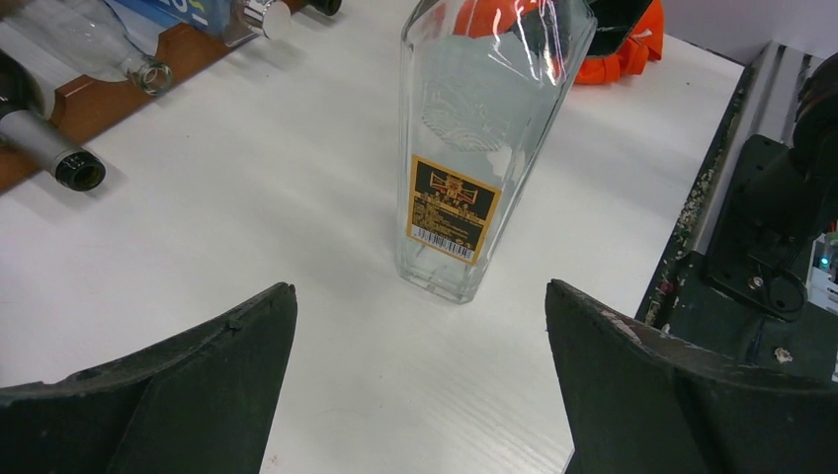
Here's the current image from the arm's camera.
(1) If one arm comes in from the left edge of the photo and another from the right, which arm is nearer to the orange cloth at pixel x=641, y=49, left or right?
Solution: Right.
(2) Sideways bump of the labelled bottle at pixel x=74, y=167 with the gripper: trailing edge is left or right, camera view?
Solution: Right.
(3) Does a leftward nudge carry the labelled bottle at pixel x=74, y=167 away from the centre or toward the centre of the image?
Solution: Away from the centre.
